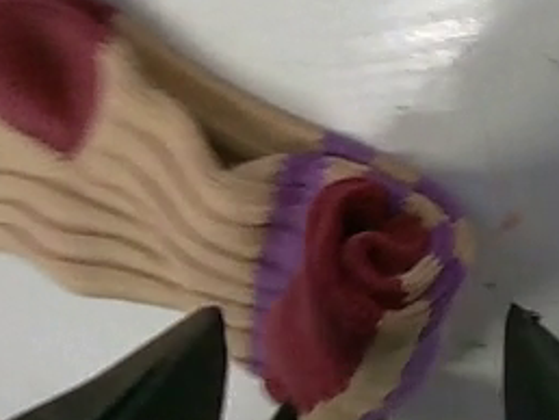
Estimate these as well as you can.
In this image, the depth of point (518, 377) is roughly 13cm.
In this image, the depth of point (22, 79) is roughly 20cm.
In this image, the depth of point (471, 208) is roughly 17cm.
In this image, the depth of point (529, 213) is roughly 16cm.
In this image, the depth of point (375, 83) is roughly 16cm.
